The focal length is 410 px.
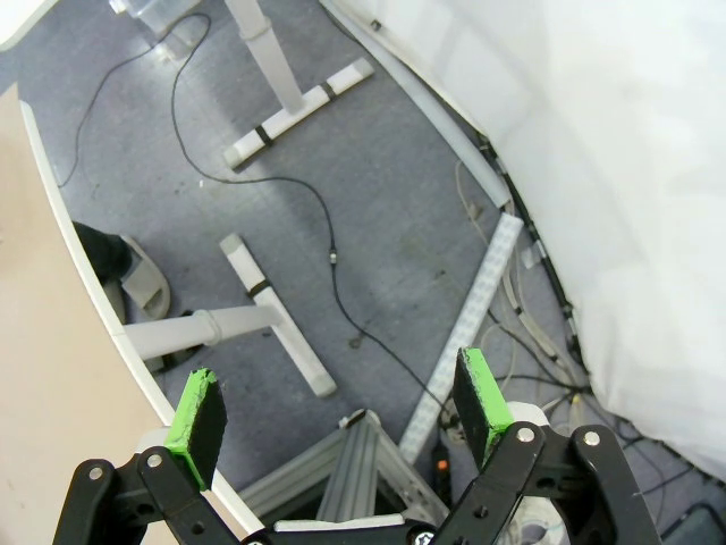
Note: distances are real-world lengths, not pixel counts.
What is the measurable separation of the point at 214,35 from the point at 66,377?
4.621ft

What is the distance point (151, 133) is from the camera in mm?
1239

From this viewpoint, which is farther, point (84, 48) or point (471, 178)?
point (84, 48)

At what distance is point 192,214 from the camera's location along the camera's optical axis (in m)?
1.21

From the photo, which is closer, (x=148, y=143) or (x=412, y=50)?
(x=412, y=50)

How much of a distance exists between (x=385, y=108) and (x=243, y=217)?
0.54 m

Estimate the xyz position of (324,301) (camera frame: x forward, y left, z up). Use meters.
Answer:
(1.151, 0.109, -0.059)

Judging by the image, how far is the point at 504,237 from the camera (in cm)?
107.7

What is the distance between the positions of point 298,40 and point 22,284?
4.100ft

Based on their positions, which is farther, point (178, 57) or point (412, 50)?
point (178, 57)

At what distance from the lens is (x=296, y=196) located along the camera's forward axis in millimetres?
1174

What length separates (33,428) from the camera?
0.27m

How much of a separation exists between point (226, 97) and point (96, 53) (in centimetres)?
79.3

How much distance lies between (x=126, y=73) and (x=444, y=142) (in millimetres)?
1242

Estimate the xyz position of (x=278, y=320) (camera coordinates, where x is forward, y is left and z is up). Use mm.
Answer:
(1107, 234, -110)

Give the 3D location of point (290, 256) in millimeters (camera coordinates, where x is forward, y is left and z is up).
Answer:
(1166, 209, 70)

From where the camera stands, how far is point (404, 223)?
1142mm

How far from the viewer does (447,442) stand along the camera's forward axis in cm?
105.1

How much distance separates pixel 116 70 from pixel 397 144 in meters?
1.19

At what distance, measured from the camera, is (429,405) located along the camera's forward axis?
106.5 centimetres

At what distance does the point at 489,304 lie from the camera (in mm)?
1094
